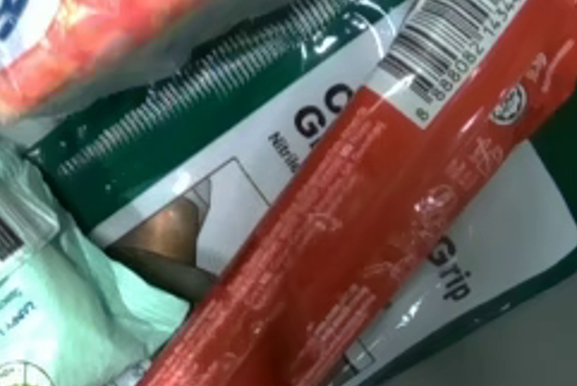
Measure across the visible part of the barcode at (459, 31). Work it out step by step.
Actual size ≈ 1.4 cm
Edge pixels: (417, 2), (486, 49)
Apparent size = √((486 − 417)² + (49 − 2)²) = 83 px
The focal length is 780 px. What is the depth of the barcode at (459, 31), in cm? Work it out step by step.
Depth = focal length × actual size ÷ apparent size = 780 × 1.4 ÷ 83 = 13.2 cm
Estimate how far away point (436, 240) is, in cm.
14.1
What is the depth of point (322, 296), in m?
0.141
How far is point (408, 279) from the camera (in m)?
0.151
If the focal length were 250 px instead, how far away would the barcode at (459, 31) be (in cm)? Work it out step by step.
Depth = focal length × actual size ÷ apparent size = 250 × 1.4 ÷ 83 = 4.2 cm
